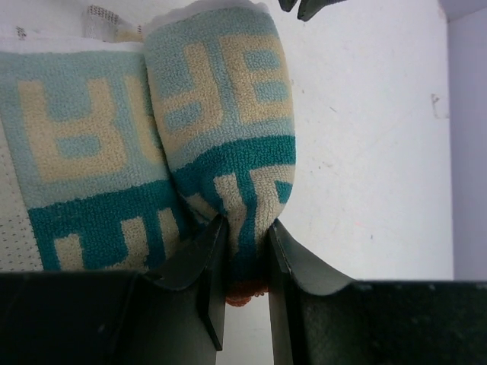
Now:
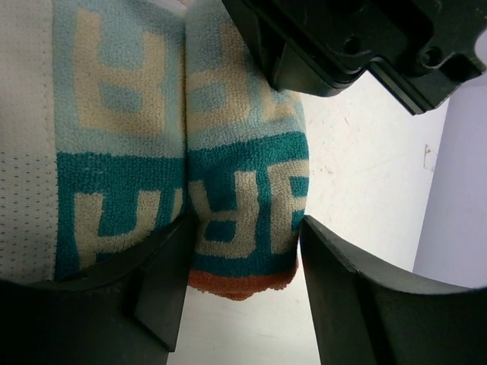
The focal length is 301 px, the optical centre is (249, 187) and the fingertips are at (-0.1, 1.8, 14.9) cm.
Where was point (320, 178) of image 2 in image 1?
[321, 175]
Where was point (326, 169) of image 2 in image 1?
[324, 165]
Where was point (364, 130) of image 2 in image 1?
[355, 110]
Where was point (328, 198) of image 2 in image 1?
[335, 191]
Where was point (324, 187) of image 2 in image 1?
[328, 182]
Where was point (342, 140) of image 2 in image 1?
[334, 130]
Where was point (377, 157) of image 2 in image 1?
[378, 130]
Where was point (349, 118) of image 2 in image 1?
[336, 105]
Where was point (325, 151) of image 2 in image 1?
[318, 148]
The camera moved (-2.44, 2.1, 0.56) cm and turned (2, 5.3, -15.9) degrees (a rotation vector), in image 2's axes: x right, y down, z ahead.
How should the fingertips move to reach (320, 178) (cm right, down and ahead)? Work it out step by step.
Match in image 1: (321, 175)
Lens distortion: small
Corrected for the turn = (321, 175) rotated by (-2, -5.3, 15.9) degrees = (292, 202)
Parallax in x = 292 - 320 = -28 px
Pixels from centre = 292 - 249 = 43 px
Depth = (focal length * move right - pixels from centre * move ahead) / parallax = (301 * (-2.44) - 43 * 0.56) / (-28) = (-734.44 - 24.08) / (-28) = -758.52 / (-28) = 27.1 cm
Right of the camera = (x - centre x) * depth / focal length = (320 - 249) * 27.1 / 301 = 6.4 cm
Down from the camera = (y - centre y) * depth / focal length = (178 - 187) * 27.1 / 301 = -0.8 cm
From the fingertips = (right, down, depth) - fingertips = (6.4, -0.8, 27.1) - (-0.1, 1.8, 14.9) = (6.5, -2.6, 12.2) cm
If I closed now, would that point be between the fingertips? no
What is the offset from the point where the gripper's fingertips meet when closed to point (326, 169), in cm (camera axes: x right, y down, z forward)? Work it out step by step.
Match in image 1: (324, 165)
Lens distortion: small
Corrected for the turn = (324, 165) rotated by (-2, -5.3, 15.9) degrees = (297, 193)
Parallax in x = 297 - 326 = -29 px
Pixels from centre = 297 - 249 = 48 px
Depth = (focal length * move right - pixels from centre * move ahead) / parallax = (301 * (-2.44) - 48 * 0.56) / (-29) = (-734.44 - 26.88) / (-29) = -761.32 / (-29) = 26.3 cm
Right of the camera = (x - centre x) * depth / focal length = (326 - 249) * 26.3 / 301 = 6.7 cm
Down from the camera = (y - centre y) * depth / focal length = (169 - 187) * 26.3 / 301 = -1.6 cm
From the fingertips = (right, down, depth) - fingertips = (6.7, -1.6, 26.3) - (-0.1, 1.8, 14.9) = (6.8, -3.4, 11.4) cm
If I closed now, would that point be between the fingertips? no
